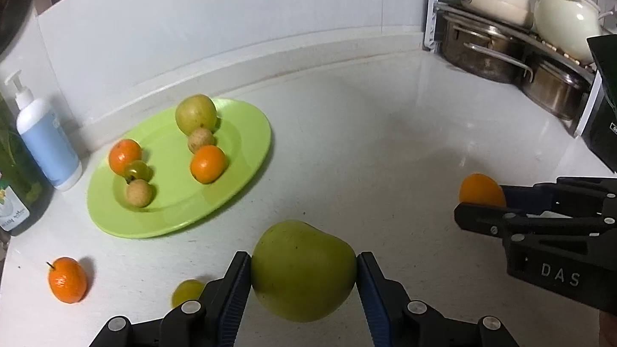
[request] distance camera the green apple
Answer in m. Tell me briefly.
[reply] The depth is 0.097 m.
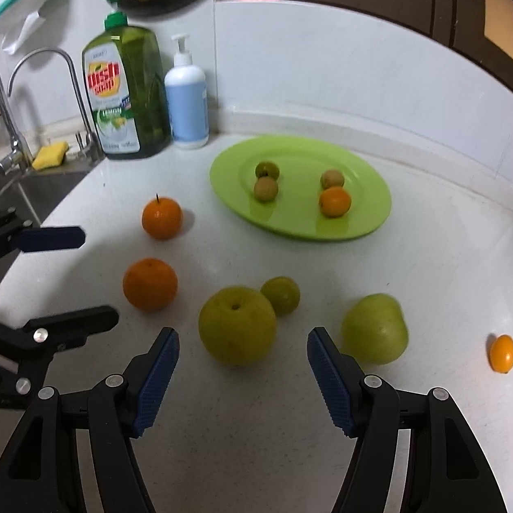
[request] distance camera the pear
Answer in m. Tell me briefly.
[reply] The depth is 0.136 m.
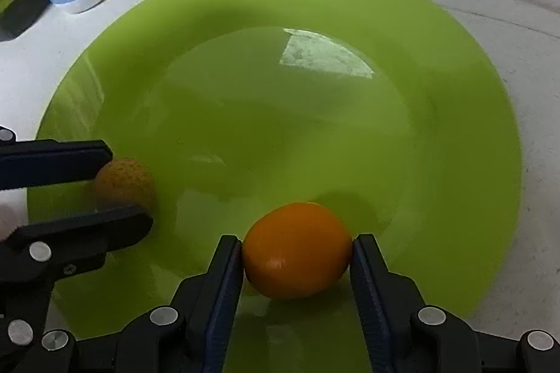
[request] distance camera the orange
Answer in m. Tell me briefly.
[reply] The depth is 0.110 m.
